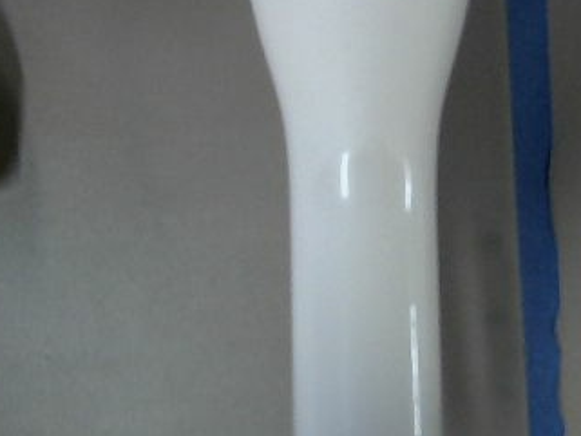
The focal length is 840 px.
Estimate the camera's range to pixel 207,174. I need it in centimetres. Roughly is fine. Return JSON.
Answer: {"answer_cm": 21}
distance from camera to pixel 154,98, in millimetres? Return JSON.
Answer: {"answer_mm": 207}
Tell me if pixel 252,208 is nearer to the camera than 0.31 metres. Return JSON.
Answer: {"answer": true}
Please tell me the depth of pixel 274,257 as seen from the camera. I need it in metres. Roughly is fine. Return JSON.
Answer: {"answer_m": 0.21}
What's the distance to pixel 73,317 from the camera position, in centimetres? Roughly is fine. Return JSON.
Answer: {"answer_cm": 22}
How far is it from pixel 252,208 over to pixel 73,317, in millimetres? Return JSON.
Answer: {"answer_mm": 55}
